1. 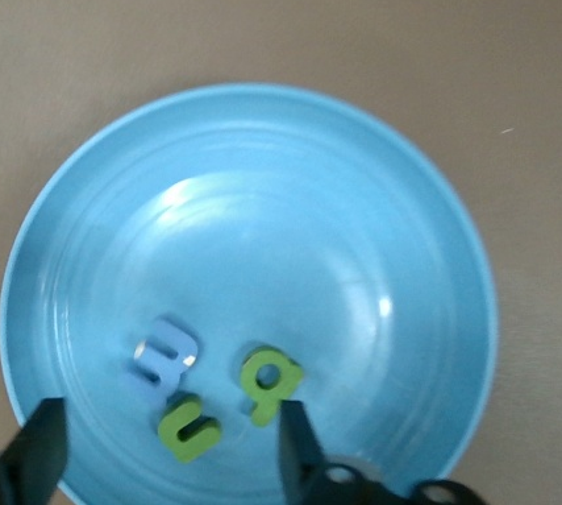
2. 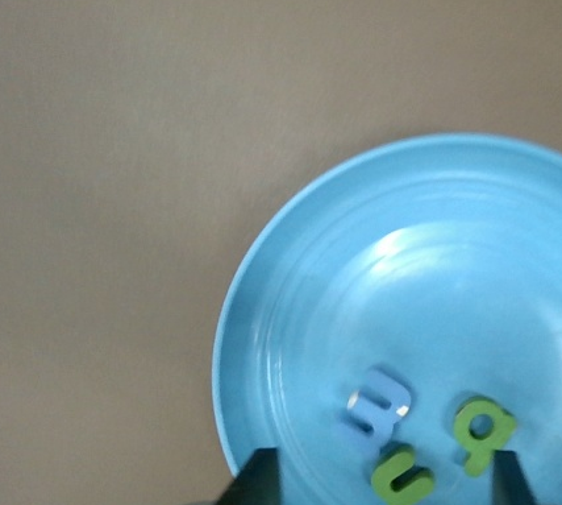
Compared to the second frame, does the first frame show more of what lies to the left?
no
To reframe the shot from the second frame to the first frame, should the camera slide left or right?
right
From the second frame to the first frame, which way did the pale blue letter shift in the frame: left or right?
left
